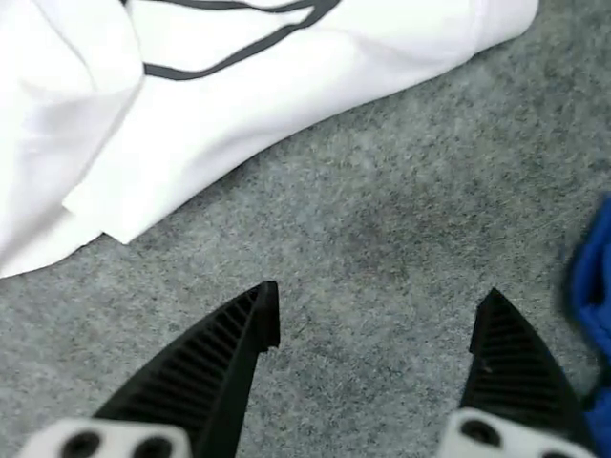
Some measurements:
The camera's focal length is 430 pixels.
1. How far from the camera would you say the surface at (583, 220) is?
As far as I can tell, the surface at (583, 220) is 155 millimetres from the camera.
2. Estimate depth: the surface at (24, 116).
The estimated depth of the surface at (24, 116) from the camera is 107 millimetres.
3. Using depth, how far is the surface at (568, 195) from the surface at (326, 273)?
Taking depth into account, the surface at (568, 195) and the surface at (326, 273) are 88 millimetres apart.
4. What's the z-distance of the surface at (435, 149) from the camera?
The distance from the camera to the surface at (435, 149) comes out to 143 millimetres.
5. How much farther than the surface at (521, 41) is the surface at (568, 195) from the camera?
Along the optical axis, the surface at (568, 195) is offset behind the surface at (521, 41) by 21 millimetres.
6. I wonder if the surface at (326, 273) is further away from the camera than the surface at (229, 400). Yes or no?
yes
